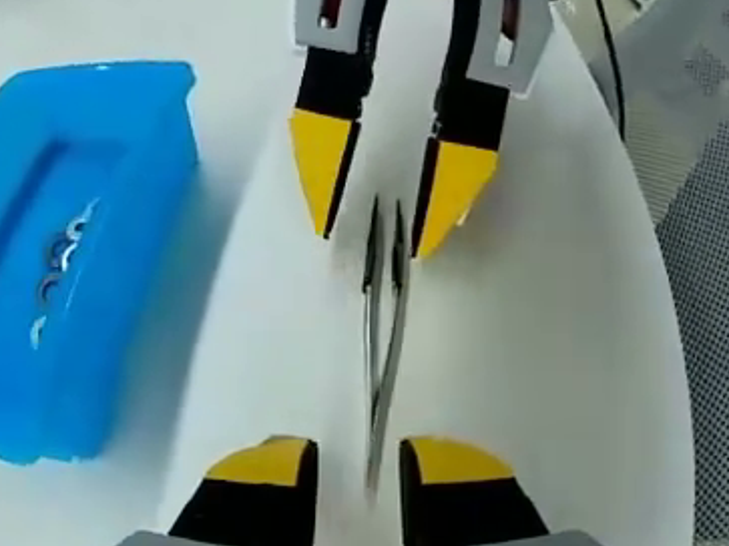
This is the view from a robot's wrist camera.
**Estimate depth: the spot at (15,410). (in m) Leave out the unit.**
0.12

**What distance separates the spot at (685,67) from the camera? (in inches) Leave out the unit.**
9

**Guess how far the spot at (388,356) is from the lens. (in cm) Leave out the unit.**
16

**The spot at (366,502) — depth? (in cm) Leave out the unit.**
13

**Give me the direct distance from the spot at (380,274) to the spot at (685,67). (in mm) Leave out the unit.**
289

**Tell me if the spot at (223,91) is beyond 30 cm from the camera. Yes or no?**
No.

